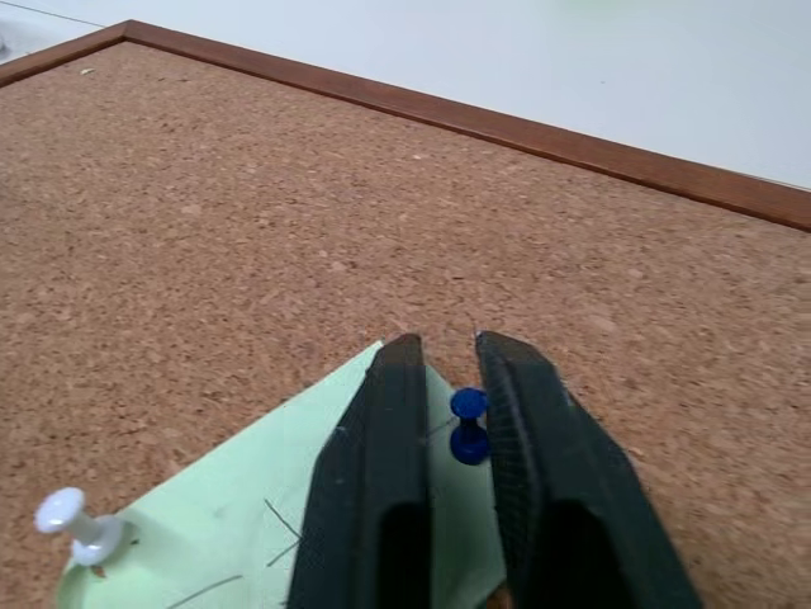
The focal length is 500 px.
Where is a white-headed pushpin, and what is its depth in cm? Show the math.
Pixel: (96, 536)
Endpoints: (44, 501), (113, 551)
Size in pixels = √((113 − 44)² + (551 − 501)²) = 85 px
True size ≈ 1.4 cm
Depth = focal length × true size / size in pixels = 500 × 1.4 / 85 = 8.2 cm
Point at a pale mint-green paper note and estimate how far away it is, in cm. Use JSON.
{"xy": [209, 533], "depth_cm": 8.6}
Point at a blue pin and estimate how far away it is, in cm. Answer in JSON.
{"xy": [469, 402], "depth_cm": 8.8}
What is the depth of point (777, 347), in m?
0.11
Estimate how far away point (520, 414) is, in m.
0.07
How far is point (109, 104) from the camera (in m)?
0.20
